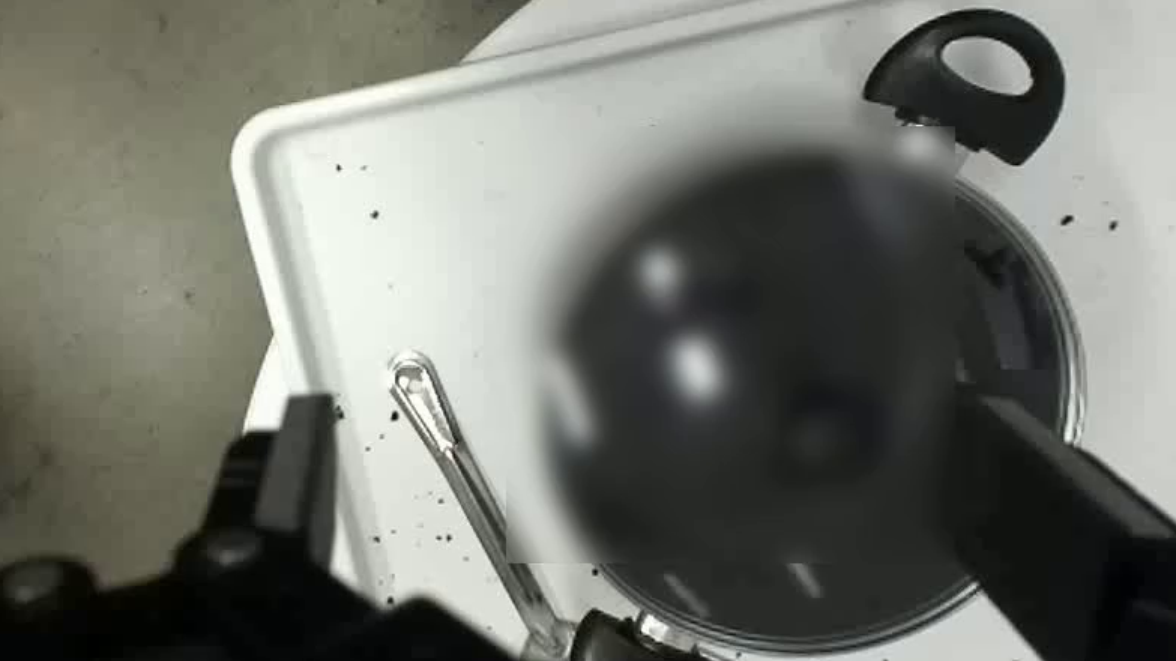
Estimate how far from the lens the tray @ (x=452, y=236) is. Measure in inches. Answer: 25.3 in.
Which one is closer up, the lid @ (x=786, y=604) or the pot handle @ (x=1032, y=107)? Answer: The pot handle.
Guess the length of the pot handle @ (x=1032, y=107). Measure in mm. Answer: 78 mm.
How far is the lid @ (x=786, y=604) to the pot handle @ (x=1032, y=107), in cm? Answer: 26.8 cm.
